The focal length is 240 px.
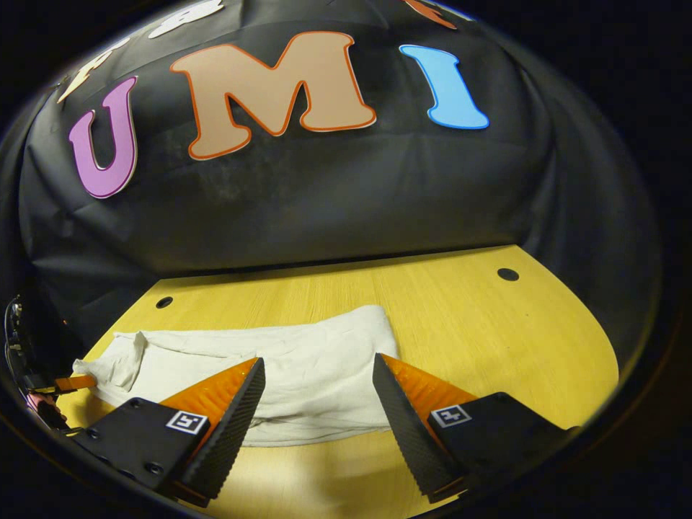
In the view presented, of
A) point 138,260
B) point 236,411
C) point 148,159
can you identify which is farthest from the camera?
point 138,260

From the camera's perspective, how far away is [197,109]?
25.4 cm

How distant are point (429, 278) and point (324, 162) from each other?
331mm

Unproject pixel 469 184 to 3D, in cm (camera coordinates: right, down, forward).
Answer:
(27.5, -18.5, 43.0)

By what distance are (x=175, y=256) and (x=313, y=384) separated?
436 mm

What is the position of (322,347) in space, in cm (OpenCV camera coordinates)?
(-2.8, 12.9, 27.9)

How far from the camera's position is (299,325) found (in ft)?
1.142

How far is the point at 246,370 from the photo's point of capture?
4.52 inches

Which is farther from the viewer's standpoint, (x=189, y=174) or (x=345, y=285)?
(x=345, y=285)

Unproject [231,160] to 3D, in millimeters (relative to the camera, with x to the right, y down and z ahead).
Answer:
(-191, -199, 332)

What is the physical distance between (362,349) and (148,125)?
566 millimetres

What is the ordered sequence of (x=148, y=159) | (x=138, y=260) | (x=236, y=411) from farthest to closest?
(x=138, y=260) > (x=148, y=159) > (x=236, y=411)

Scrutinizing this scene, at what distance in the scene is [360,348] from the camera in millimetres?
267

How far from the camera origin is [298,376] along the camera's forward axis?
0.236 meters

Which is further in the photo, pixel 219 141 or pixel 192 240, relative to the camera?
pixel 192 240

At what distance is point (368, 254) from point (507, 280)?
33.2 cm

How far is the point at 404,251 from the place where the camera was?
51.7cm

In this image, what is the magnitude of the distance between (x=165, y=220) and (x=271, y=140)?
281 mm

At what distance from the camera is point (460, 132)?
0.376 metres

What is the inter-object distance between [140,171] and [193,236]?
0.665 ft

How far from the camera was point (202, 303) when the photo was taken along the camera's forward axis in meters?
0.416

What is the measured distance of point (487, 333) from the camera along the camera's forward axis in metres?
0.302
